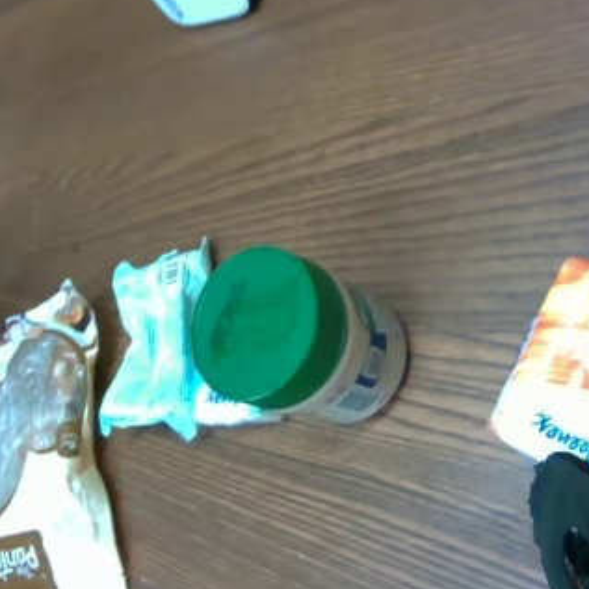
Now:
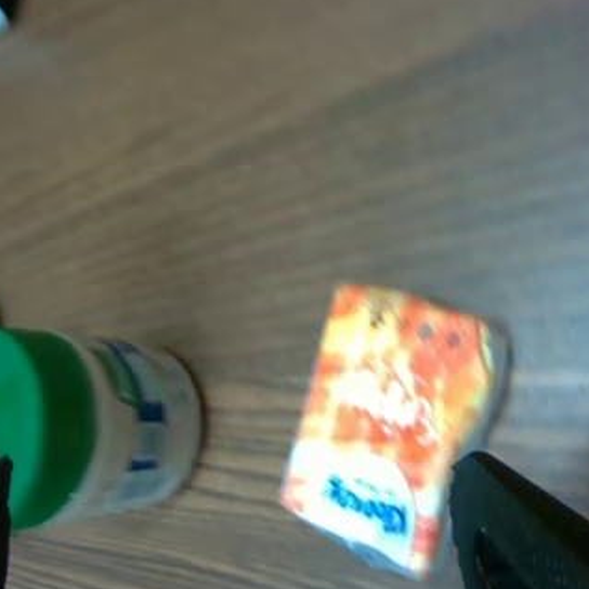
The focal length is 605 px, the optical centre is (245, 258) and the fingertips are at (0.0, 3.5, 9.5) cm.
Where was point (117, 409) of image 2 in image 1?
[359, 330]
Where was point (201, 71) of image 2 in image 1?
[436, 69]
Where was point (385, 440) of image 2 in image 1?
out of view
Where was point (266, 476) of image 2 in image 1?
[460, 414]
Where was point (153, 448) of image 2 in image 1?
[375, 371]
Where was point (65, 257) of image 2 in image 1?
[285, 213]
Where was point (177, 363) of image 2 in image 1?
[391, 311]
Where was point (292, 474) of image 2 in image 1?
[500, 406]
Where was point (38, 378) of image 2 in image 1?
[313, 286]
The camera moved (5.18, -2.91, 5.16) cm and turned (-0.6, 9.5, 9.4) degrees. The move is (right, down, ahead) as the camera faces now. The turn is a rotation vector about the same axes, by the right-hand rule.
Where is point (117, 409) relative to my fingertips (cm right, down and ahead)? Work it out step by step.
Match in image 1: (359, 330)
Lens distortion: small
Without the rotation = (359, 330) rotated by (0.6, -9.5, -9.4) degrees = (267, 311)
Parallax in x = 267 - 117 = 150 px
Pixels from centre = 267 - 245 = 22 px
Depth = (focal length · move right - pixels from centre · move ahead) / parallax = (605 · 5.18 - 22 · 5.16) / 150 = (3133.9 - 113.52) / 150 = 3020.38 / 150 = 20.1 cm
Right of the camera = (x - centre x) · depth / focal length = (117 - 245) · 20.1 / 605 = -4.3 cm
Down from the camera = (y - centre y) · depth / focal length = (409 - 258) · 20.1 / 605 = 5.0 cm
Offset = (right, down, depth) - fingertips = (-4.3, 5.0, 20.1) - (0.0, 3.5, 9.5) = (-4.3, 1.5, 10.6) cm
Would the fingertips close on that exact spot? no
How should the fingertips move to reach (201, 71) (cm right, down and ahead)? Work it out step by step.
Match in image 1: (436, 69)
Lens distortion: small
Without the rotation = (436, 69) rotated by (0.6, -9.5, -9.4) degrees = (299, 49)
Parallax in x = 299 - 201 = 98 px
Pixels from centre = 299 - 245 = 54 px
Depth = (focal length · move right - pixels from centre · move ahead) / parallax = (605 · 5.18 - 54 · 5.16) / 98 = (3133.9 - 278.64) / 98 = 2855.26 / 98 = 29.1 cm
Right of the camera = (x - centre x) · depth / focal length = (201 - 245) · 29.1 / 605 = -2.1 cm
Down from the camera = (y - centre y) · depth / focal length = (71 - 258) · 29.1 / 605 = -9.0 cm
Offset = (right, down, depth) - fingertips = (-2.1, -9.0, 29.1) - (0.0, 3.5, 9.5) = (-2.1, -12.5, 19.6) cm
Would the fingertips close on that exact spot? no
